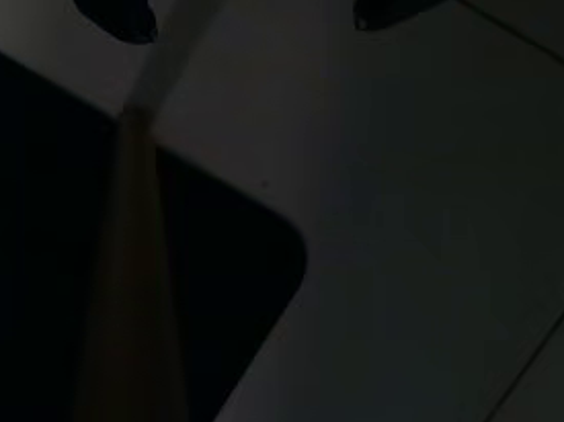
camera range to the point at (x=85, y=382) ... 0.37 metres.
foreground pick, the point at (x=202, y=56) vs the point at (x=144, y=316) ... The point at (x=144, y=316).
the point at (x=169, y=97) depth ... 0.68 metres.
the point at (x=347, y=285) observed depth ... 0.74 metres.
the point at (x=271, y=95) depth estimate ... 0.68 metres.
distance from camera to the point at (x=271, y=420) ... 0.77 metres.
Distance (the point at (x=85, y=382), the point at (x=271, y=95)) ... 0.37 metres.
